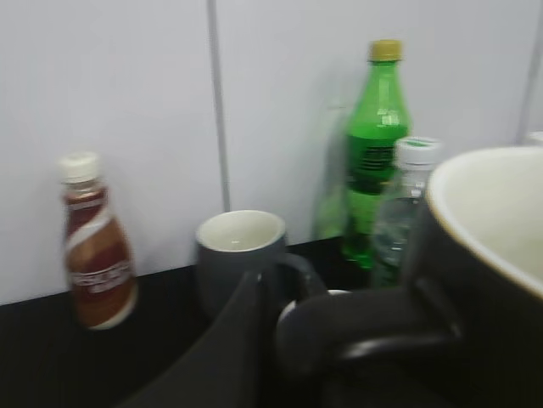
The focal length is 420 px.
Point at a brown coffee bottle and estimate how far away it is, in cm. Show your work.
Position in the image: (96, 246)
Edges: (74, 155), (112, 326)
Size in pixels = √((112 - 74)² + (326 - 155)²) = 175 px
Real size ≈ 15.8 cm
Depth = focal length × real size / size in pixels = 420 × 15.8 / 175 = 37.9 cm
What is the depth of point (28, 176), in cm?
38.6
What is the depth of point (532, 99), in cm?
53.9
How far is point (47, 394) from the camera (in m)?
0.319
